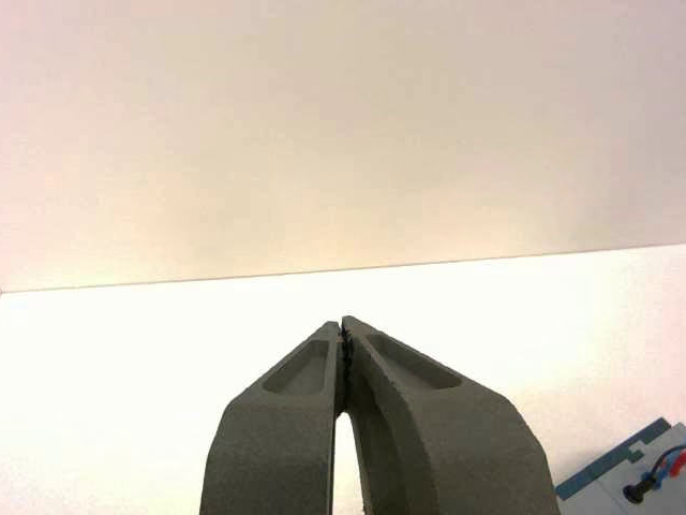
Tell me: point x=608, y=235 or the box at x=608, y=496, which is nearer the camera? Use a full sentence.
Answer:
The nearer to the camera, of point x=608, y=235 and the box at x=608, y=496, is the box at x=608, y=496.
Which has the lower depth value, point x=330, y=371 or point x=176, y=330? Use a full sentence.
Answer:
Of point x=330, y=371 and point x=176, y=330, the shallower in depth is point x=330, y=371.
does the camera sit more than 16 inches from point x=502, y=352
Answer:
yes
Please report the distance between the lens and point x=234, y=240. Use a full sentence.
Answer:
The depth of point x=234, y=240 is 22.3 inches.
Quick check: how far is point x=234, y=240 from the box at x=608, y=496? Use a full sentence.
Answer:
Point x=234, y=240 and the box at x=608, y=496 are 17.6 inches apart.
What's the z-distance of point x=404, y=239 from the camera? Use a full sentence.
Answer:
By my estimate, point x=404, y=239 is 24.3 inches from the camera.
